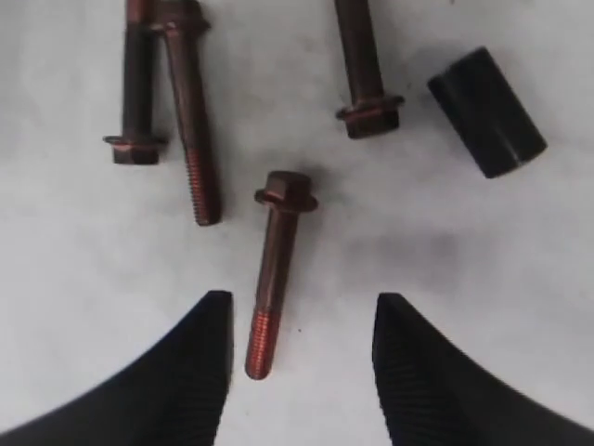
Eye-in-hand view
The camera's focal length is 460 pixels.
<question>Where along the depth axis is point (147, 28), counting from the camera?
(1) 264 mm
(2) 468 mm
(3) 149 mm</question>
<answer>3</answer>
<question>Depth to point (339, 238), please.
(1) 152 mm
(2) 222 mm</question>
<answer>1</answer>
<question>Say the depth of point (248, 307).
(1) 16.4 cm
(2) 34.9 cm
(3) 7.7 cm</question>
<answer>1</answer>
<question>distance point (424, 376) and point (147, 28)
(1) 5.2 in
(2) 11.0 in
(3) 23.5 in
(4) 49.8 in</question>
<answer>1</answer>
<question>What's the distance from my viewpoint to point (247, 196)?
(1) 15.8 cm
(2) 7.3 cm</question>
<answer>1</answer>
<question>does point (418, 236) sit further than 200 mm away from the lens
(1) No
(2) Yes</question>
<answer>1</answer>
